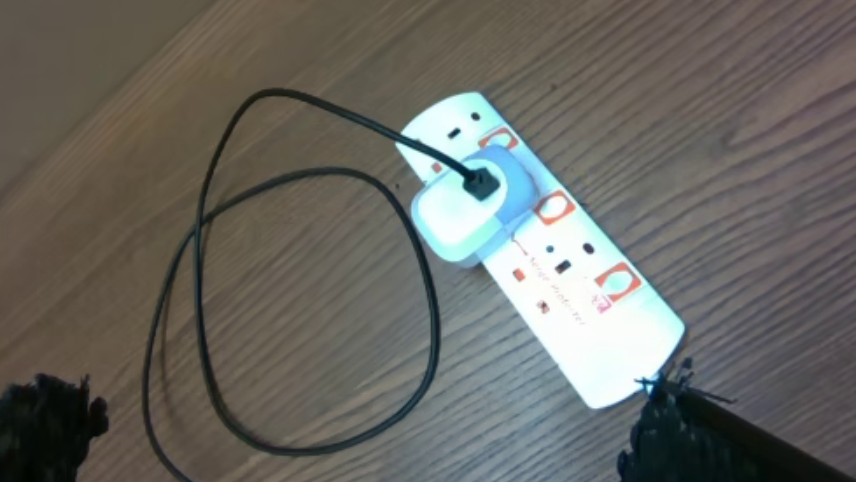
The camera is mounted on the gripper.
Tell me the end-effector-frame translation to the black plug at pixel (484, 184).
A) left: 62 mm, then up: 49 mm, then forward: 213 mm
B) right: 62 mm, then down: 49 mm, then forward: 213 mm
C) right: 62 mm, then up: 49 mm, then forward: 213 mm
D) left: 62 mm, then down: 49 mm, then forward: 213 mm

B) right: 62 mm, then down: 49 mm, then forward: 213 mm

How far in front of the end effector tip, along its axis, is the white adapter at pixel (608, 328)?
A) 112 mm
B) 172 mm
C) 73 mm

B) 172 mm

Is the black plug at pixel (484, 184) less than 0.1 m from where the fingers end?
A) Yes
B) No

B) No

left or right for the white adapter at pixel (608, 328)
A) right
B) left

A) right

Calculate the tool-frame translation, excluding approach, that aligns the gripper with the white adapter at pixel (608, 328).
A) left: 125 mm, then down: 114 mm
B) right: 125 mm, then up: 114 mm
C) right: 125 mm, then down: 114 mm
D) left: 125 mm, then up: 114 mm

C) right: 125 mm, then down: 114 mm

